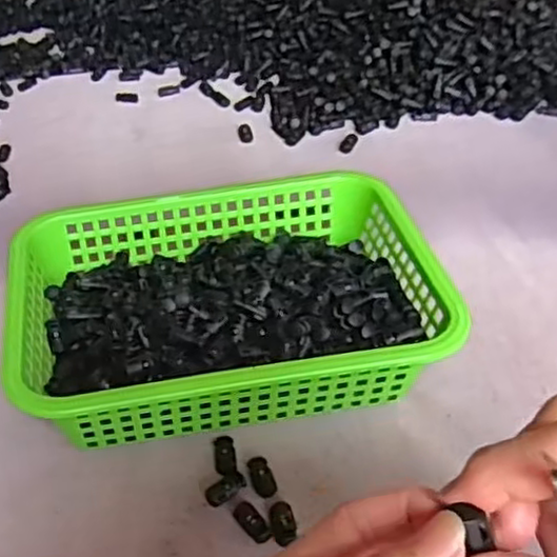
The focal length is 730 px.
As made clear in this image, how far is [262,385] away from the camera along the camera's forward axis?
1.543 feet

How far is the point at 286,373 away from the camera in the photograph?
0.472 meters

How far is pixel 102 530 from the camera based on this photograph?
43.8 cm

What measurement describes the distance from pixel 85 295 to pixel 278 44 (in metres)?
0.571

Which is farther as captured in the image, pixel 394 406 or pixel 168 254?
pixel 168 254

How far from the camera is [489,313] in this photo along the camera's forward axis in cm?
60.5

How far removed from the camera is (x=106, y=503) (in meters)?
0.453

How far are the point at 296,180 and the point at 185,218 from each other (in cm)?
9.7

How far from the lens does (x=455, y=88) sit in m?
0.896

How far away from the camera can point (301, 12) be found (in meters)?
1.035

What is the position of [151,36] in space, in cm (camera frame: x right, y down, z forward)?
(-18.8, -35.0, 108.6)

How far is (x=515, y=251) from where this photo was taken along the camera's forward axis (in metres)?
0.670

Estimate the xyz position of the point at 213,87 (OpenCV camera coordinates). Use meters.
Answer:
(-0.085, -0.240, 0.951)

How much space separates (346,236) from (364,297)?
113 millimetres

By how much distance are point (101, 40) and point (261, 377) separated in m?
0.819

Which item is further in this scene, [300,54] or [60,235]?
[300,54]

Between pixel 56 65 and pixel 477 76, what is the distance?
1.842ft

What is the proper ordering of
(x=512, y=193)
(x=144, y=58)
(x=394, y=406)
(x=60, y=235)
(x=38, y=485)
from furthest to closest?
(x=144, y=58)
(x=512, y=193)
(x=60, y=235)
(x=394, y=406)
(x=38, y=485)

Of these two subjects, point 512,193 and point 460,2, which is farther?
point 460,2

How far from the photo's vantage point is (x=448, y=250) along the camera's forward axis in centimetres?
66.8

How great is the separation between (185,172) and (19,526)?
47.3 cm

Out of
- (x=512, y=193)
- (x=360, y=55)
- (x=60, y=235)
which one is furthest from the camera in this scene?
(x=360, y=55)

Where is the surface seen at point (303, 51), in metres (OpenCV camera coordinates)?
(0.029, -0.290, 0.984)
